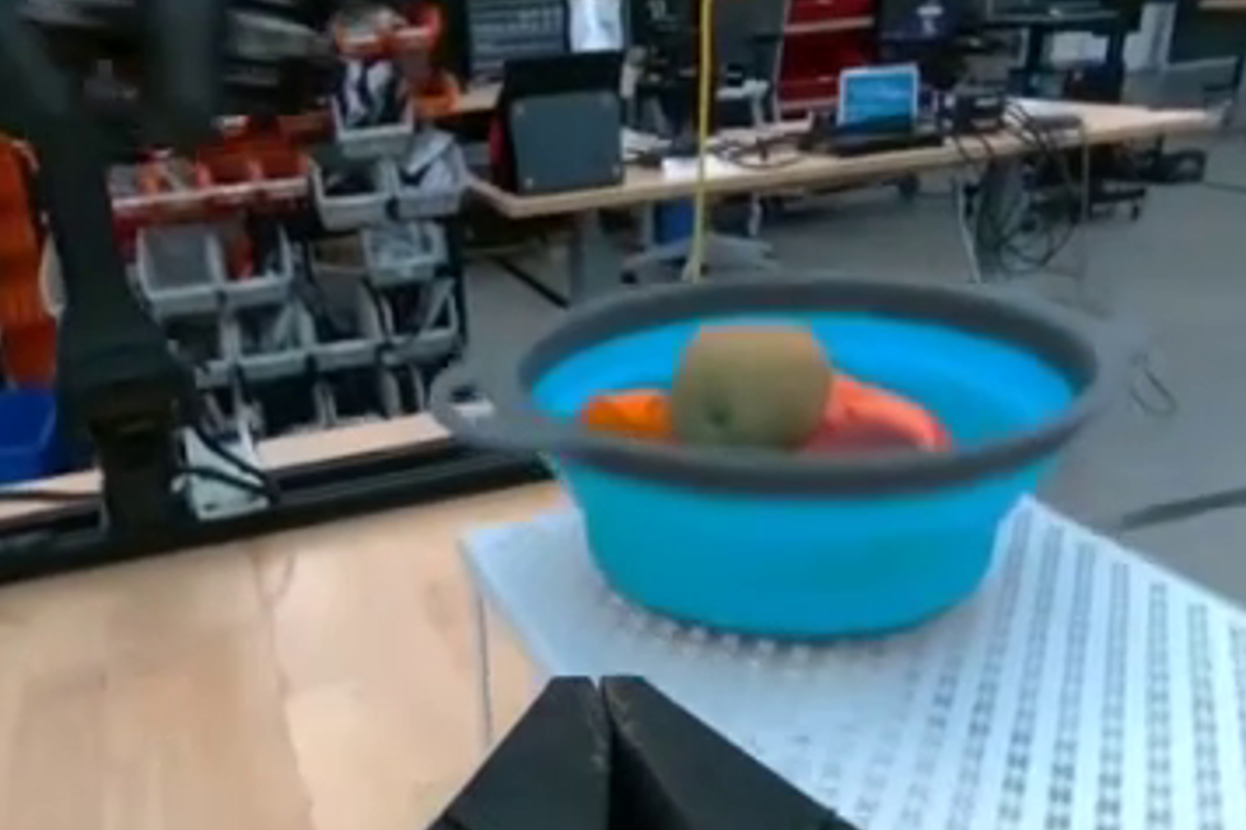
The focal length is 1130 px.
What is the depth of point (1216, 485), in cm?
272.0
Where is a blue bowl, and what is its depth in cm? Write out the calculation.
Pixel: (750, 541)
Endpoints: (490, 443), (1049, 469)
Apparent size = √((1049 - 490)² + (469 - 443)²) = 560 px
Physical size ≈ 16.1 cm
Depth = focal length · physical size / apparent size = 1130 · 16.1 / 560 = 32.5 cm
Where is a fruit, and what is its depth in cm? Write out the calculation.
Pixel: (750, 383)
Endpoints: (673, 386), (831, 386)
Apparent size = 831 - 673 = 158 px
Physical size ≈ 4.9 cm
Depth = focal length · physical size / apparent size = 1130 · 4.9 / 158 = 35.0 cm
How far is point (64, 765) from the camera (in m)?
0.57
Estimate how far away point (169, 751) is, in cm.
57.6
